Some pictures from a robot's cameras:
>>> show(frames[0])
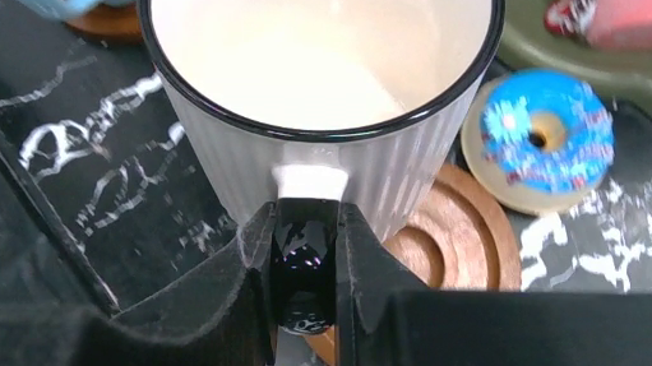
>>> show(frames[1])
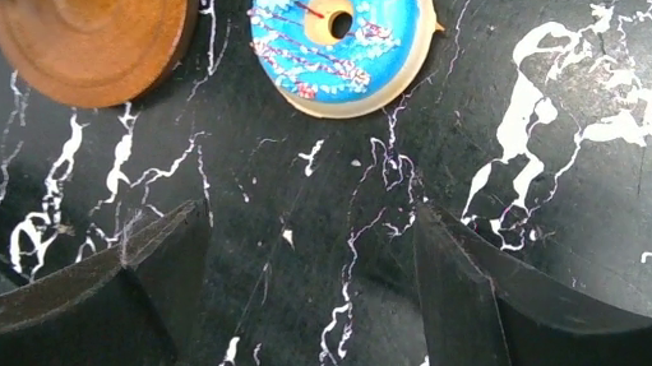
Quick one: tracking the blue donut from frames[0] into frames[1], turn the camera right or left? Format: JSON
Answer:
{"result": "left"}
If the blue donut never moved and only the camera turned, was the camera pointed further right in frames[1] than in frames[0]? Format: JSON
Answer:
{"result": "yes"}
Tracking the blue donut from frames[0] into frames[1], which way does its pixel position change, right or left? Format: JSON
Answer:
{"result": "left"}
